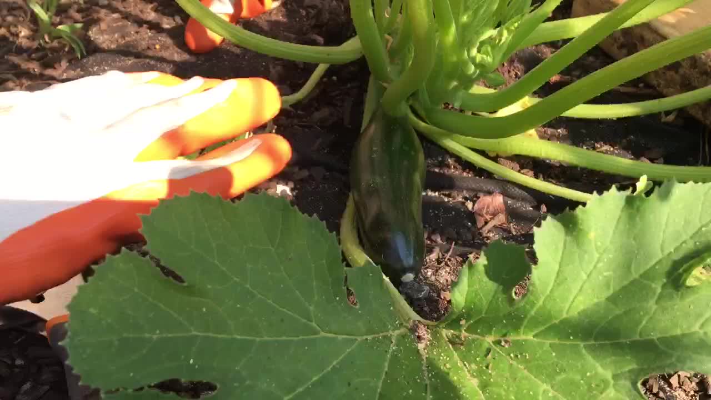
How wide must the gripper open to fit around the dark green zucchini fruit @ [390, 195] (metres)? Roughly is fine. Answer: My estimate is 0.05 metres.
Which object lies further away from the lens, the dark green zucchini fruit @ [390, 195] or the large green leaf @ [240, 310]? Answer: It would be the dark green zucchini fruit.
